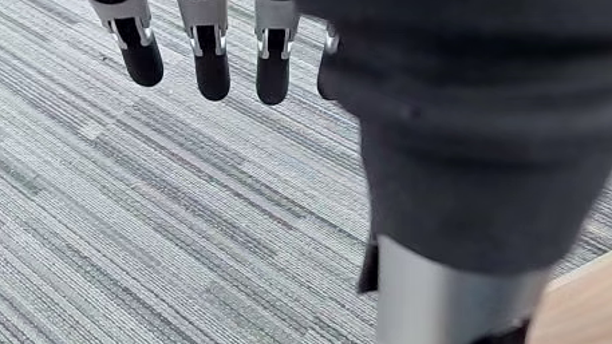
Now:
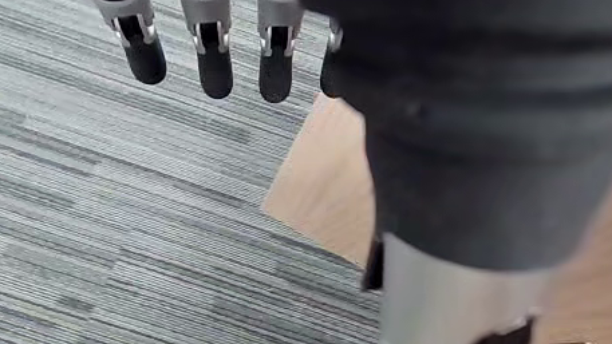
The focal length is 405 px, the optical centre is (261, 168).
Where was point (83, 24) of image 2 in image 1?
[305, 81]
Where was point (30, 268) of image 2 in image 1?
[227, 311]
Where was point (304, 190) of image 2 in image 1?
[586, 320]
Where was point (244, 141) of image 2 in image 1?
hidden
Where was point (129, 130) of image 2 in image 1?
[336, 190]
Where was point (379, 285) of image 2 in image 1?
on the gripper
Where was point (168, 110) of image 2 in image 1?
hidden
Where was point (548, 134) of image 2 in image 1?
on the gripper
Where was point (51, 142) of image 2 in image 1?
[263, 188]
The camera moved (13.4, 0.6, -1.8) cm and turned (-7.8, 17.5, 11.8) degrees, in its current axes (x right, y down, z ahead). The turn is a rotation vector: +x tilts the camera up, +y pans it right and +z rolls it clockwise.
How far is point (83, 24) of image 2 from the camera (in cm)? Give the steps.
Match in image 1: (305, 81)
Lens distortion: small
Without the rotation = (305, 81) rotated by (7.8, -17.5, -11.8) degrees = (154, 24)
Disparity in x = 154 − 83 = 71 px
Pixels from centre = 154 − 261 = -107 px
Depth = (focal length × move right − pixels from centre × move ahead) / disparity = (405 × 13.4 − (-107) × (-1.8)) / 71 = (5427 − 192.6) / 71 = 5234.4 / 71 = 73.7 cm
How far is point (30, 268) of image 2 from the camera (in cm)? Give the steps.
Match in image 1: (227, 311)
Lens distortion: small
Without the rotation = (227, 311) rotated by (7.8, -17.5, -11.8) degrees = (126, 275)
Disparity in x = 126 − 30 = 96 px
Pixels from centre = 126 − 261 = -135 px
Depth = (focal length × move right − pixels from centre × move ahead) / disparity = (405 × 13.4 − (-135) × (-1.8)) / 96 = (5427 − 243) / 96 = 5184 / 96 = 54.0 cm
